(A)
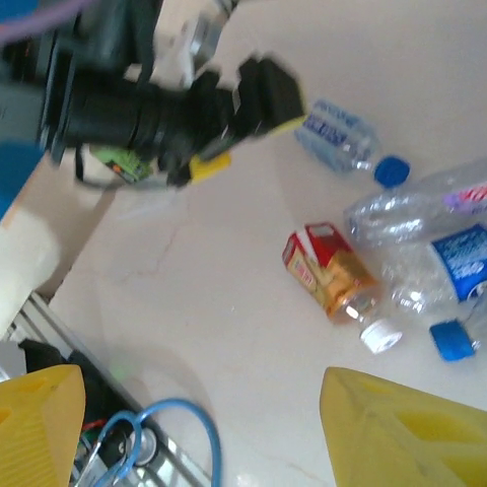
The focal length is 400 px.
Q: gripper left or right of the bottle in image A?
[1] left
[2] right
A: [1] left
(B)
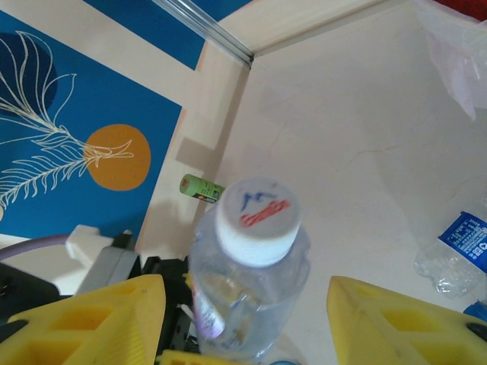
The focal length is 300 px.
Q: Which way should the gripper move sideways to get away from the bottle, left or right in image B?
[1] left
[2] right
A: [1] left
